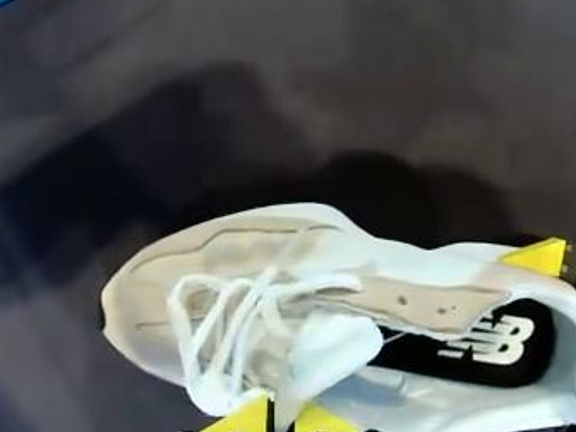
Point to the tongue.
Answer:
[328, 350]

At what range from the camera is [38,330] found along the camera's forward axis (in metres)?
0.25

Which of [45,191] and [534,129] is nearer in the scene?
[534,129]

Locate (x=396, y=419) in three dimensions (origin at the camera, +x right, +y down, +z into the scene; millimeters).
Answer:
(48, 87, 134)

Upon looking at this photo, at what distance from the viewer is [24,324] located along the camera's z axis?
0.25 meters

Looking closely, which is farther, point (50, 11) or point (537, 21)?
point (50, 11)

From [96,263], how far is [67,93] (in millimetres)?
138

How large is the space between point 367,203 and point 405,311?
105mm

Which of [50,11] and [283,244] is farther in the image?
[50,11]

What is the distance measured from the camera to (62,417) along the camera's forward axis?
24.9 cm

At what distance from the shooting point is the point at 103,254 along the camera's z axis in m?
0.24

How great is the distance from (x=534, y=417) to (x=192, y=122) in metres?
0.27

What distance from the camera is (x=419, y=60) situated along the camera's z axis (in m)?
0.21

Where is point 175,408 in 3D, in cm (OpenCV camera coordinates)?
(-8.5, 14.4, 23.6)

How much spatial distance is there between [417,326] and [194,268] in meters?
0.11

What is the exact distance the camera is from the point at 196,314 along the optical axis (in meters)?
0.15

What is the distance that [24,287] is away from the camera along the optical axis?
0.811 feet

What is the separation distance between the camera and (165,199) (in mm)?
232
